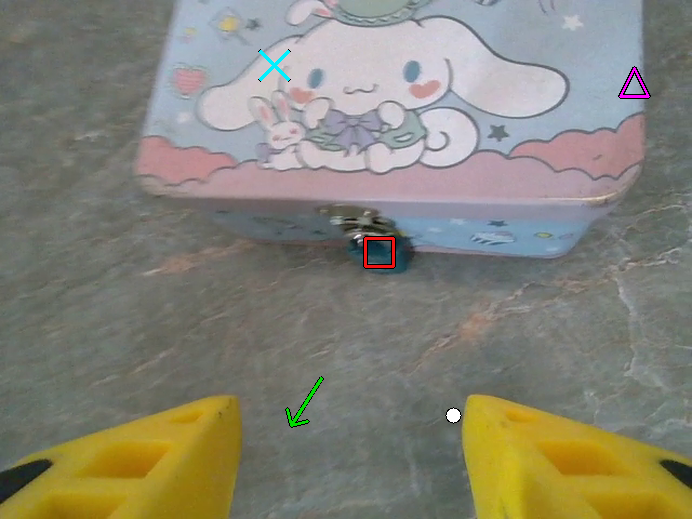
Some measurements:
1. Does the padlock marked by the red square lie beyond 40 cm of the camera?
No
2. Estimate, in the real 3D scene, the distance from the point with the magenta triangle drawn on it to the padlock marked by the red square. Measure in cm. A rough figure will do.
10
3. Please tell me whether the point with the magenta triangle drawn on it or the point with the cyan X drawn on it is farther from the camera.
point with the cyan X drawn on it
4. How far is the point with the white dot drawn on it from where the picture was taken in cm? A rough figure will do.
18
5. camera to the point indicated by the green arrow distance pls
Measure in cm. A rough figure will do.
20
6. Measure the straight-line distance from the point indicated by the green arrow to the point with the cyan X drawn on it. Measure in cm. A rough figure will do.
16
